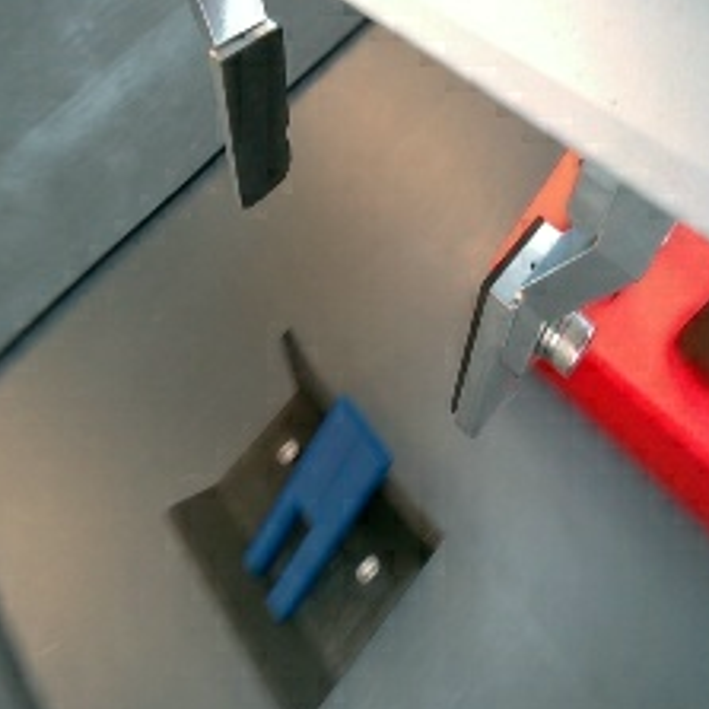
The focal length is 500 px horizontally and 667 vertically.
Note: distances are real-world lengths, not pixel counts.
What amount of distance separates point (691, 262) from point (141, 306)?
1.232 feet

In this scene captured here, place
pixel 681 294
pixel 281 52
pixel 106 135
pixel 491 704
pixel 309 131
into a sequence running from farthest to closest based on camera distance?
pixel 309 131, pixel 106 135, pixel 681 294, pixel 491 704, pixel 281 52

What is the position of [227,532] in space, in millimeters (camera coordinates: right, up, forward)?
(-79, -83, 303)

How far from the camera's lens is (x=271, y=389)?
0.35 metres

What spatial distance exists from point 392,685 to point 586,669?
0.374ft

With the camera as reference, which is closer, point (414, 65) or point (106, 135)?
point (106, 135)

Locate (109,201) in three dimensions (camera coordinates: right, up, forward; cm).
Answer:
(-18.8, 8.8, 37.4)

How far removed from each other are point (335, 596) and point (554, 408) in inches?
6.84

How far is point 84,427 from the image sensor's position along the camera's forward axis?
343 mm

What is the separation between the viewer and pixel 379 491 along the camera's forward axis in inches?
11.41

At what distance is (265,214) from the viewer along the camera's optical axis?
0.39 m

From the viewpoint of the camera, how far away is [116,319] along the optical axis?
0.37 m

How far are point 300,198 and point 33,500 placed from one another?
0.26 meters

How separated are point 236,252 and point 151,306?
72 mm

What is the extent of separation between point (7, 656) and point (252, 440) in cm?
18.2

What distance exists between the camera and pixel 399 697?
28.8 centimetres

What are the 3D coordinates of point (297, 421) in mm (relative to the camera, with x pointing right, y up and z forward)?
(-39, -34, 333)

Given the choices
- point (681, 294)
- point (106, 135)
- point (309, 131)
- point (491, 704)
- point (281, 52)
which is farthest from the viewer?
point (309, 131)

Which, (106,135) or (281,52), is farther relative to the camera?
(106,135)

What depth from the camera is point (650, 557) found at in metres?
0.31

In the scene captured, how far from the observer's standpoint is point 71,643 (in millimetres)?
299

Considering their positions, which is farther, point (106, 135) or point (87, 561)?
point (106, 135)

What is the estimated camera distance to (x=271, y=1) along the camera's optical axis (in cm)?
41.0
